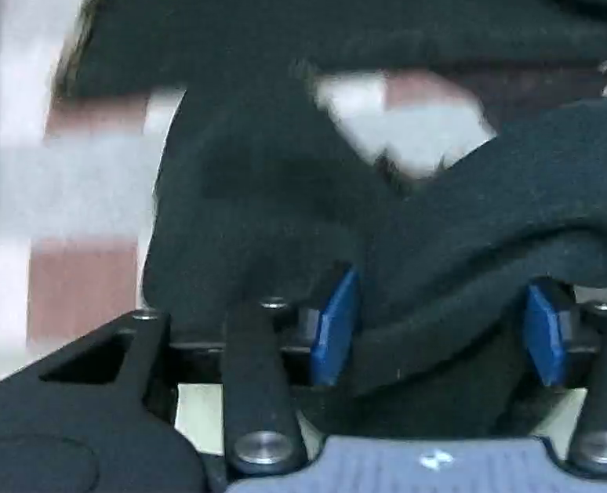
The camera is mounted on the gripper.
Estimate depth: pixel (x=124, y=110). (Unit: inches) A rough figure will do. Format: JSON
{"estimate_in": 13}

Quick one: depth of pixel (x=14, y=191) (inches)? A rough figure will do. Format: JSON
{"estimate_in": 13}

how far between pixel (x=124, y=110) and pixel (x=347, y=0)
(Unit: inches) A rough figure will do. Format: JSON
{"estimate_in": 6}

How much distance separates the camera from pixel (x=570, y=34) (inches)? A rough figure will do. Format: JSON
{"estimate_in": 12}

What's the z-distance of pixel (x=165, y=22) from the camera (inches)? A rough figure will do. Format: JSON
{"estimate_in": 13}

